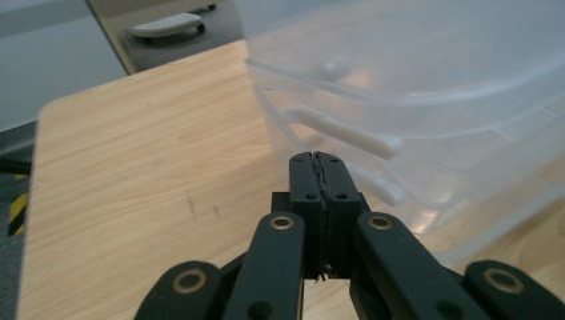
What distance is the spot at (207, 214) from the camera at? [meters] Return JSON. Answer: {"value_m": 0.273}
Distance of the spot at (55, 134) from the lens? [meters] Return JSON. Answer: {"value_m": 0.366}
depth from camera for the spot at (148, 228)
[meters] Return JSON. Answer: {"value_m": 0.268}
what depth is the spot at (180, 46) at
[meters] Return JSON. Answer: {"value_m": 1.729}
What distance separates the spot at (39, 266) from the camera? [meters] Return JSON. Answer: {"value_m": 0.252}
Which is nearer to us in this shot, the spot at (151, 224) or the spot at (120, 31)? Return JSON. Answer: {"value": "spot at (151, 224)"}
